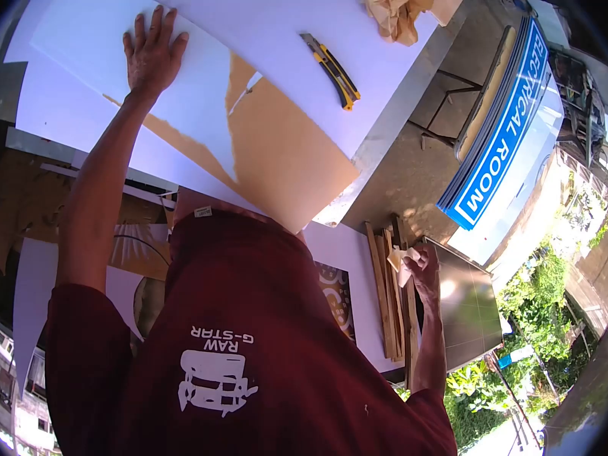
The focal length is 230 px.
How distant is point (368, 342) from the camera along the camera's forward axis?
1139 millimetres

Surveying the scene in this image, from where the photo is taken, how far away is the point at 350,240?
1.525 m

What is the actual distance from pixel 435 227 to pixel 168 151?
199.0cm

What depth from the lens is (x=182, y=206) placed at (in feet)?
1.673

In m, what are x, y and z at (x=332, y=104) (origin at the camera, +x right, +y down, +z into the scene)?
(0.054, -0.225, 0.382)

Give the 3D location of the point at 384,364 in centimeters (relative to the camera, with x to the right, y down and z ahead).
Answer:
(46.2, 76.1, 110.0)

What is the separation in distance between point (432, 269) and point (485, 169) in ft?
1.187

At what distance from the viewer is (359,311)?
1.243m

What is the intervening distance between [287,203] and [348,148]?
0.171m

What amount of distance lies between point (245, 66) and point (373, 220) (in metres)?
1.380

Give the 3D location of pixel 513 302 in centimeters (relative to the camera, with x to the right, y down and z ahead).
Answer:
(442.1, 150.6, 320.5)

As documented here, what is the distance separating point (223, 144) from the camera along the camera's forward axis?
1.263 ft

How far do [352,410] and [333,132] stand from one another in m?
0.441

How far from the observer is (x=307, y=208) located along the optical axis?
19.95 inches

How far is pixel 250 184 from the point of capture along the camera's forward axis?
0.442 meters

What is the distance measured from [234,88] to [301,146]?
17.0 centimetres

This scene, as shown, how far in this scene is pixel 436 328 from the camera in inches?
15.87

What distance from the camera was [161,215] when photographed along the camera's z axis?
107.2cm
